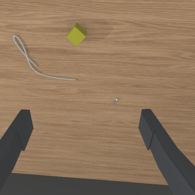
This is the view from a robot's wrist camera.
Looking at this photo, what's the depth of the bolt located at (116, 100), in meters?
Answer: 0.452 meters
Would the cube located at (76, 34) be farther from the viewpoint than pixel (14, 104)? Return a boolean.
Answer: false
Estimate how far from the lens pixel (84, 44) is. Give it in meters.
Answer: 0.353 meters
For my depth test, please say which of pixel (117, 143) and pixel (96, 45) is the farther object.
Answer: pixel (117, 143)
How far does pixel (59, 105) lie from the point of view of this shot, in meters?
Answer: 0.474 meters
